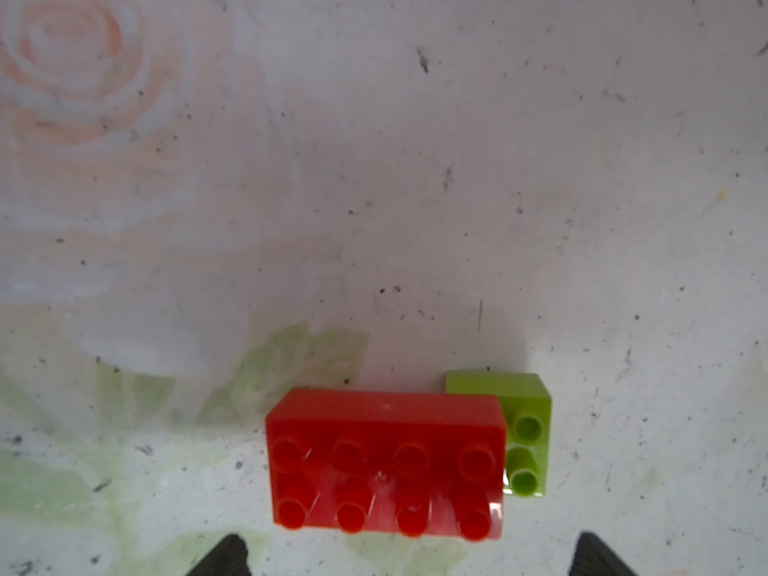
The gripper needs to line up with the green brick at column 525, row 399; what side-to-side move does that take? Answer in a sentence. Relative to the jaws, the side-to-side position of the green brick at column 525, row 399 is 3.4 cm right.
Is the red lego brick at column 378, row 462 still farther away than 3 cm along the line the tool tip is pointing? No.
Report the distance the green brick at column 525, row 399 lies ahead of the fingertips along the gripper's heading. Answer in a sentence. Counting only the direction the gripper points, the green brick at column 525, row 399 is ahead of the jaw tips by 3.6 cm.
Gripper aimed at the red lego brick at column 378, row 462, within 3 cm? Yes.
